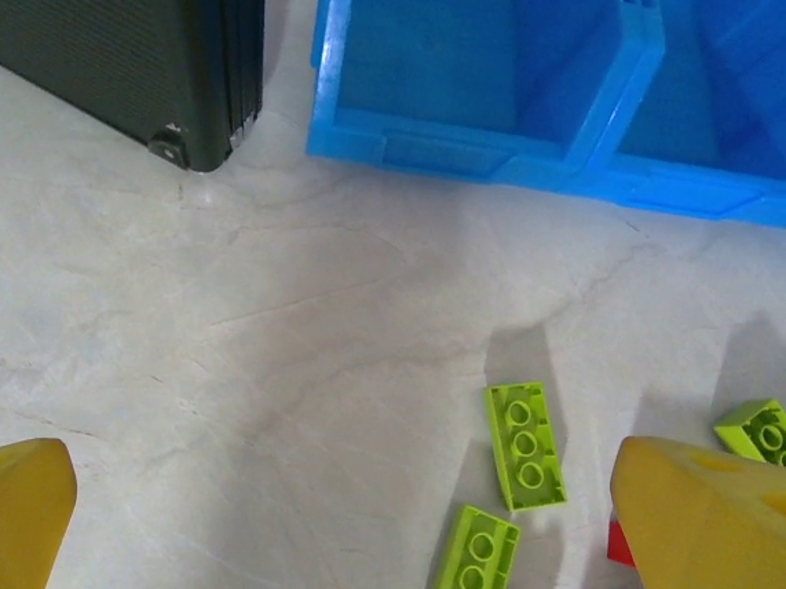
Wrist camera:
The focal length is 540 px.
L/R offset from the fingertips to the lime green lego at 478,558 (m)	0.069 to the right
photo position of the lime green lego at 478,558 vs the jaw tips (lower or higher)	lower
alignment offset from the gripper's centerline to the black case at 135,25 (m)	0.076 to the left and 0.065 up
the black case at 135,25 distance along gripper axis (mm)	152
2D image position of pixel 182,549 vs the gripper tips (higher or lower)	lower
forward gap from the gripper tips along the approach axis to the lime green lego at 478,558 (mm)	107
